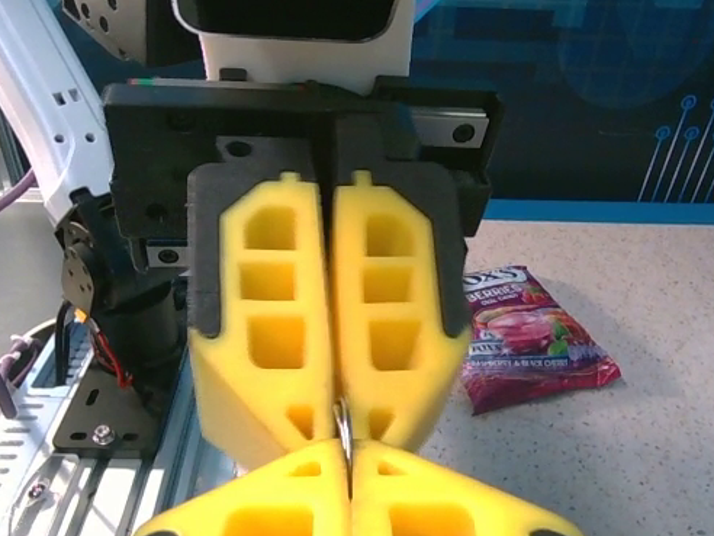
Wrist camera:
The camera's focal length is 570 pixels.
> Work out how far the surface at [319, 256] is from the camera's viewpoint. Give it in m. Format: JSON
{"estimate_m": 0.111}
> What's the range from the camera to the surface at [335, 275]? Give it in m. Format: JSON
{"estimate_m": 0.114}
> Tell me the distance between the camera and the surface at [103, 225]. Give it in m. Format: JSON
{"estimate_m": 0.353}
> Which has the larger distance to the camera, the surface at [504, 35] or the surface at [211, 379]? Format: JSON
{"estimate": "surface at [504, 35]"}
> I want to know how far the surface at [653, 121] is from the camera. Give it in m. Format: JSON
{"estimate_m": 0.698}
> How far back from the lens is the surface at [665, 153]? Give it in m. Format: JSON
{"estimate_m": 0.723}
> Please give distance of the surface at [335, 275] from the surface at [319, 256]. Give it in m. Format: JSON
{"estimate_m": 0.005}
